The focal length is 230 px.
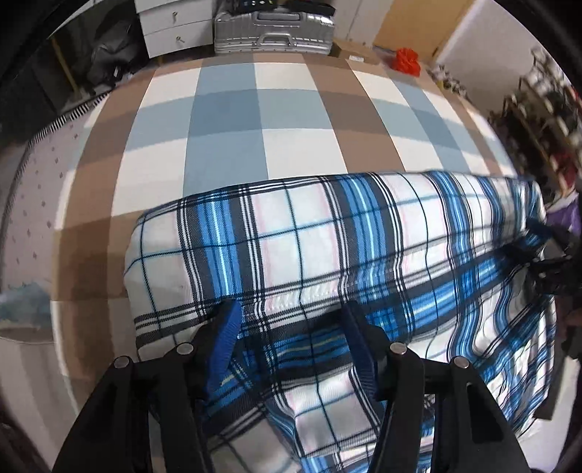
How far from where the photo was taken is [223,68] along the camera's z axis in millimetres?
151

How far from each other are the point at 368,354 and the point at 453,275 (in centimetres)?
9.3

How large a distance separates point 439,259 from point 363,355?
0.084 metres

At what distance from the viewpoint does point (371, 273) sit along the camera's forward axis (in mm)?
110

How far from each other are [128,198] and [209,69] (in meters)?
0.130

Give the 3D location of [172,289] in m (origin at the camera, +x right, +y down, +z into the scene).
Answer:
(-0.055, 0.024, 0.093)

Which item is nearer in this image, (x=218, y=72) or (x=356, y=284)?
(x=356, y=284)

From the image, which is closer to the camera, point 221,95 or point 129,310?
point 129,310

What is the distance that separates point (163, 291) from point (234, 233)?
4.4cm

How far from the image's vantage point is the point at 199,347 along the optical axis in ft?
0.226

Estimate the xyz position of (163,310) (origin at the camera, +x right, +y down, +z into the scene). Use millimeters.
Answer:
(-60, 34, 91)

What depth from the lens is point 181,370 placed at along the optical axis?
0.190ft

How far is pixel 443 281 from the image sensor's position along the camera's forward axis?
0.117 meters

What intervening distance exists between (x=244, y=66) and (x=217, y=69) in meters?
0.024

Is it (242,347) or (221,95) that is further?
(221,95)

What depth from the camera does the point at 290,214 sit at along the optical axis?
0.106m

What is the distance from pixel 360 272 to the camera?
0.357 ft

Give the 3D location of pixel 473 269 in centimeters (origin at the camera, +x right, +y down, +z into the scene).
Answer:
(13.0, 2.1, 12.1)

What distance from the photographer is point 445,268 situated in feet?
0.390

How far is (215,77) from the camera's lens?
147 millimetres
